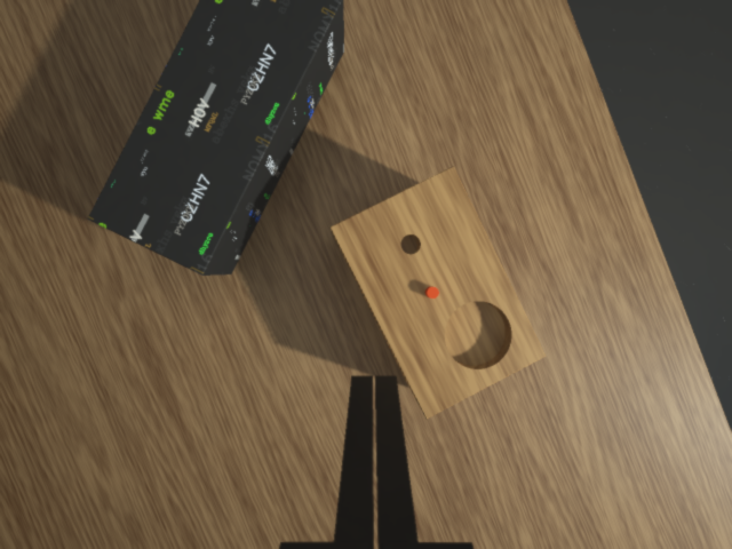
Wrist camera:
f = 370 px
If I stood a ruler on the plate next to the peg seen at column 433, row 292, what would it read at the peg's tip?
approx. 0.007 meters
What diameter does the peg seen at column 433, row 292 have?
approx. 0.008 meters
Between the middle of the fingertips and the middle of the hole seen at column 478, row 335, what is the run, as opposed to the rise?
approx. 0.078 meters
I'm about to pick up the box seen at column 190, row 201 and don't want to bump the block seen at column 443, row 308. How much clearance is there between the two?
approx. 0.061 meters
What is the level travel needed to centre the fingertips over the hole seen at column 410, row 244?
approx. 0.075 meters
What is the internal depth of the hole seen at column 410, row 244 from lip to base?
approx. 0.012 meters
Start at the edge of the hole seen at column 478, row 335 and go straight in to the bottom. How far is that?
approx. 0.011 meters
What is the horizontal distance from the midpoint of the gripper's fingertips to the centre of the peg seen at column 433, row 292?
approx. 0.058 meters
